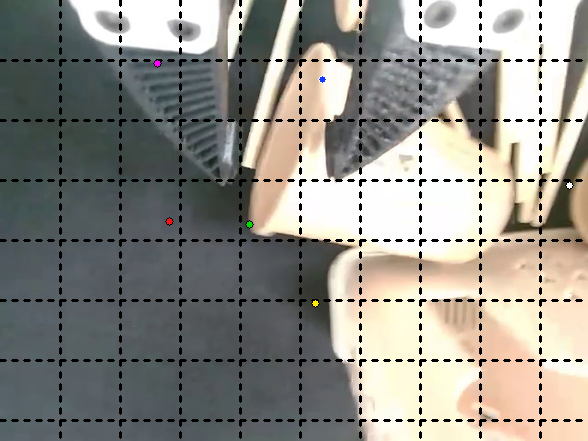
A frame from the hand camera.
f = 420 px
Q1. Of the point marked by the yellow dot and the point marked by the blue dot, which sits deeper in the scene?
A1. point marked by the yellow dot

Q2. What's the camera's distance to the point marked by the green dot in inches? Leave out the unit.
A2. 8.0

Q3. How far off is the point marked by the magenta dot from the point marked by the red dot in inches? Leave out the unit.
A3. 4.8

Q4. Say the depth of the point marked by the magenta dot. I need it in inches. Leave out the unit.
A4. 3.4

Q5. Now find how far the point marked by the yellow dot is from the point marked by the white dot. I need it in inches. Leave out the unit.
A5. 5.7

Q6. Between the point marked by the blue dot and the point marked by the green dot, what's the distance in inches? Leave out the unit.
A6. 3.2

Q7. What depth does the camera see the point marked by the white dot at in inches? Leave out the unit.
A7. 8.5

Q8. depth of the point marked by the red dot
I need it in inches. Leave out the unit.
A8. 7.8

